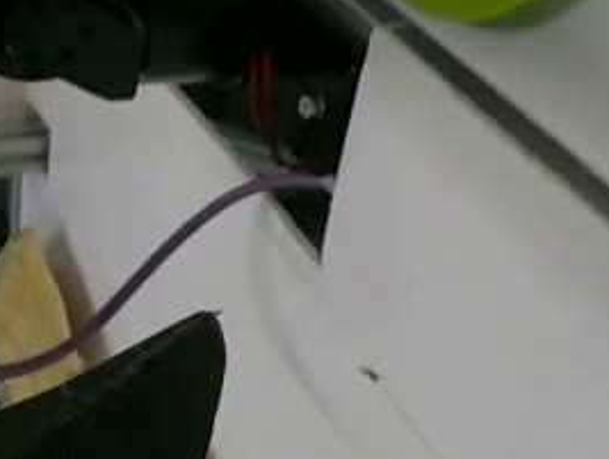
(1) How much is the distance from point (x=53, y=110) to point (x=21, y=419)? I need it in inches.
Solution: 26.9 in
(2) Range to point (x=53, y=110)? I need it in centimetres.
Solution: 75.9 cm
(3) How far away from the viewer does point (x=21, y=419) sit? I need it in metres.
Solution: 0.107 m
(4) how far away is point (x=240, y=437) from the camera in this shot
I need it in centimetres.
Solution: 56.7 cm
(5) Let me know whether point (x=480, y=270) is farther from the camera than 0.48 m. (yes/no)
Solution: no
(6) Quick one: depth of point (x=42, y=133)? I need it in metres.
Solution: 0.793 m
